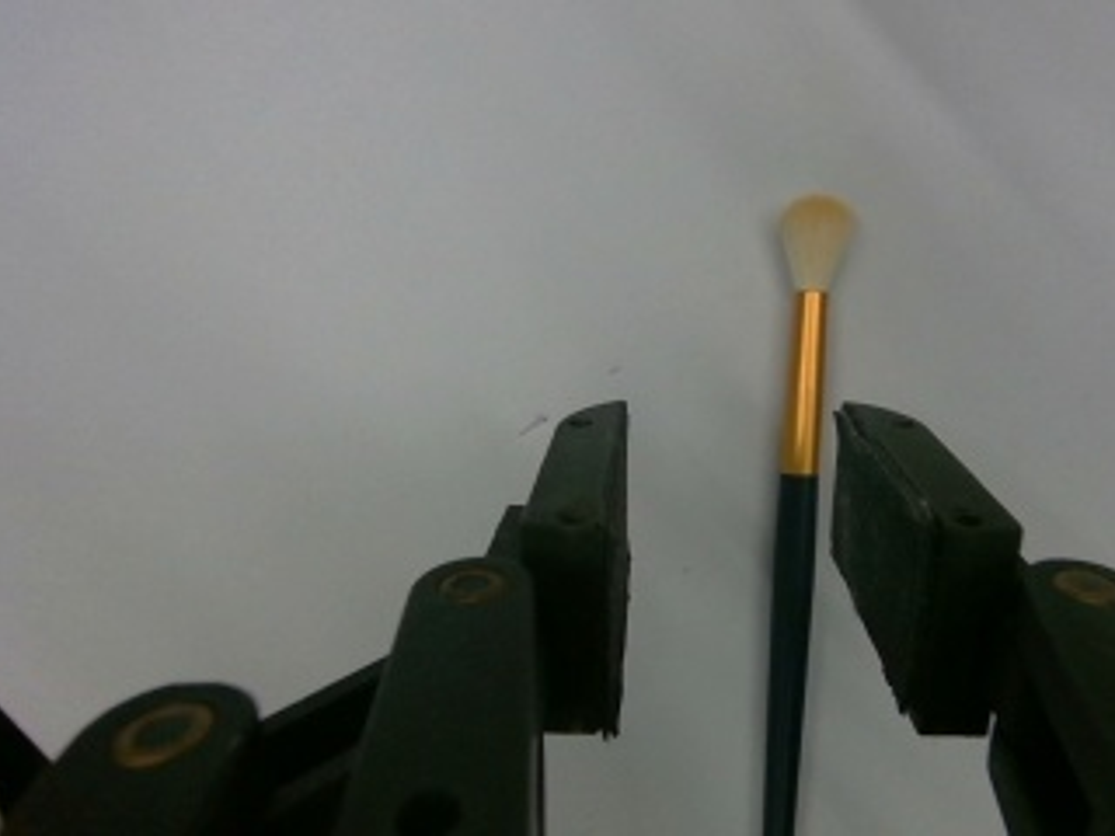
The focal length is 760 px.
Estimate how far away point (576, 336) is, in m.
0.149
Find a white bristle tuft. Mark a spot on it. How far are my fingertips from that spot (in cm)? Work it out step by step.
Where the fingertips would meet: at (727, 461), depth ≈ 11.2 cm
White bristle tuft: at (820, 217), depth ≈ 14.5 cm
Forward = object depth − fingertip depth = 14.5 − 11.2 = 3.3 cm
Right of the fingertips ≈ 2.0 cm
Down from the fingertips ≈ -4.5 cm
Straight-line distance = √(forward² + right² + down²) = √(3.3² + 2.0² + (-4.5)²) = 5.9 cm
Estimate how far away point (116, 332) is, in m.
0.149
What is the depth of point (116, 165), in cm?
14.7
